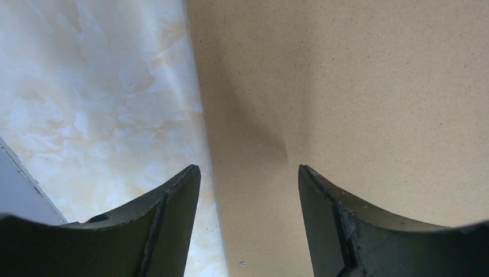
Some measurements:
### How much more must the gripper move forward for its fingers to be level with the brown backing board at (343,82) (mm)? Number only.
37

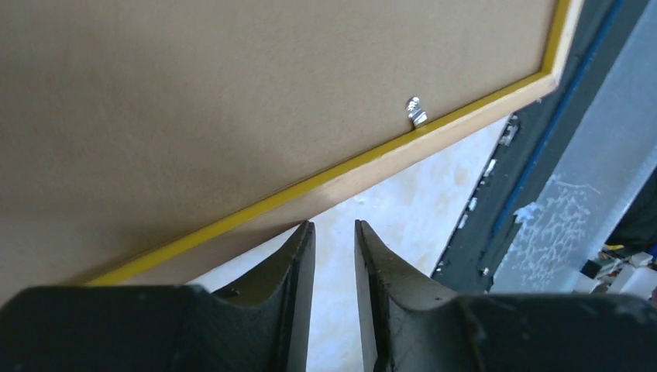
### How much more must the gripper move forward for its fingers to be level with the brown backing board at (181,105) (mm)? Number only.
11

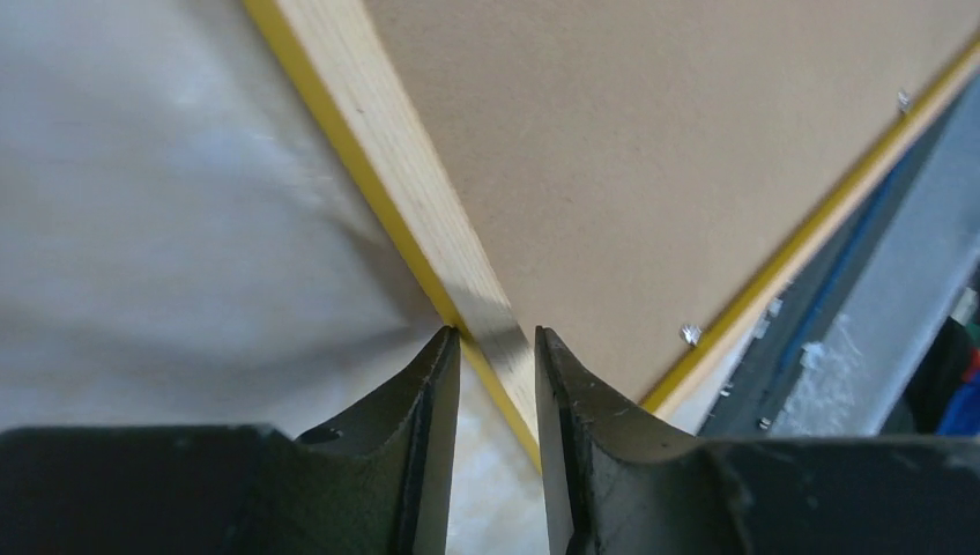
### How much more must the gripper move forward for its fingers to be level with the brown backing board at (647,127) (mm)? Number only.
72

